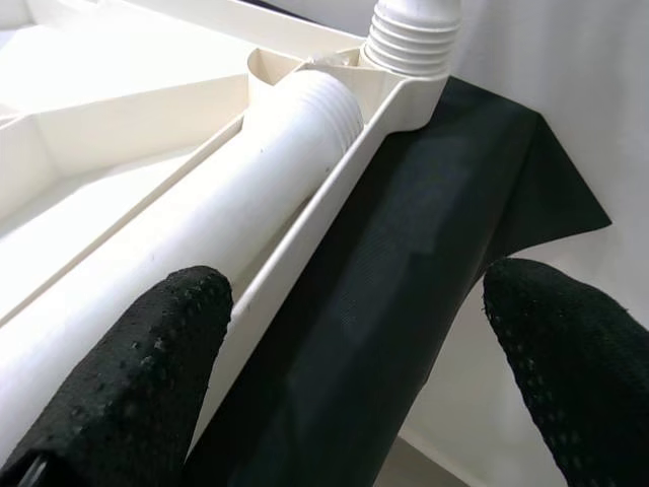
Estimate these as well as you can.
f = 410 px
Operator: How far from the camera would you say the leg at pixel column 203, row 232 is, in inches? Use a full sentence.
Robot: Along the camera's viewing axis, the leg at pixel column 203, row 232 is 5.7 inches out.
Operator: Estimate the camera's range to the spot at pixel column 360, row 386. Give it in inches. Use a full sentence.
Robot: The camera depth at the spot at pixel column 360, row 386 is 6.6 inches.
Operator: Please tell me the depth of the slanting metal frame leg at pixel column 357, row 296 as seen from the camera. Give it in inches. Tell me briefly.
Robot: I can't see the slanting metal frame leg here.
Operator: does the spot at pixel column 422, row 116 sit further than 30 inches away from the lens
(yes/no)
Robot: No
